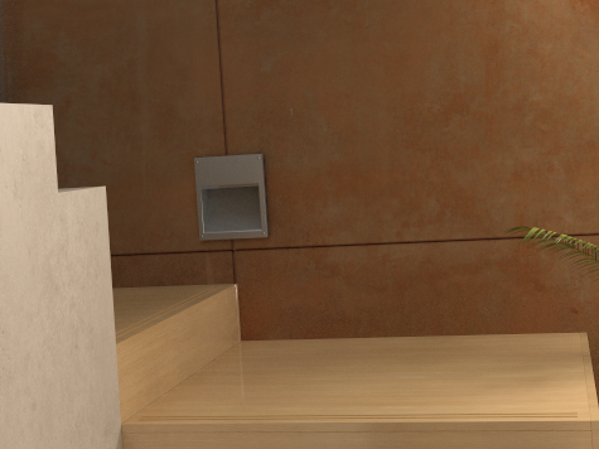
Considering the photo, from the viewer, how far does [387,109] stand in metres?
3.38

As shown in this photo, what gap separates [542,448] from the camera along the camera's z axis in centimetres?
237

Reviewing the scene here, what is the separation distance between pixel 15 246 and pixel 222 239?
1434 millimetres

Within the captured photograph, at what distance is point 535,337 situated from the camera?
10.8 feet

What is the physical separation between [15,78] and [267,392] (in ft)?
4.91

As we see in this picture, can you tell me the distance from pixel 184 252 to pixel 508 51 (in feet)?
3.89

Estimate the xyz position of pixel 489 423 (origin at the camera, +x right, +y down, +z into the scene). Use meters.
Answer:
(0.40, 0.41, 2.39)

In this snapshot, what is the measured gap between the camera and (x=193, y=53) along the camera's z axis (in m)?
3.50

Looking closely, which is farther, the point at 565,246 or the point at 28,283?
the point at 565,246

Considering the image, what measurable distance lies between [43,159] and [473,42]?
155cm

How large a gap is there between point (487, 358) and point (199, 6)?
1398 millimetres

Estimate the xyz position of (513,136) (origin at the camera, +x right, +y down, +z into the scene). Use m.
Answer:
(0.63, -0.26, 3.30)

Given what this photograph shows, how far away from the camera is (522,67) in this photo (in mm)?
3279

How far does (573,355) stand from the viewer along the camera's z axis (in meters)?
3.00

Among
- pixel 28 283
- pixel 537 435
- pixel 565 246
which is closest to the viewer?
pixel 28 283

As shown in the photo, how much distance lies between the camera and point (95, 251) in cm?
246

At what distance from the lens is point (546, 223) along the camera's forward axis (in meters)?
3.31

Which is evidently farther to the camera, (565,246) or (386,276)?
(386,276)

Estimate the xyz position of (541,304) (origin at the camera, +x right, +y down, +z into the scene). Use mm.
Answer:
(713, 234, 3328)

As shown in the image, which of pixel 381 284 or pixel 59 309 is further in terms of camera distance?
pixel 381 284

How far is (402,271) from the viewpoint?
3413mm

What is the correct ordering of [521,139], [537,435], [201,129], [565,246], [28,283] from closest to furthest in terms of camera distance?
[28,283]
[537,435]
[565,246]
[521,139]
[201,129]

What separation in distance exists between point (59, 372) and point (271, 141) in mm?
1375
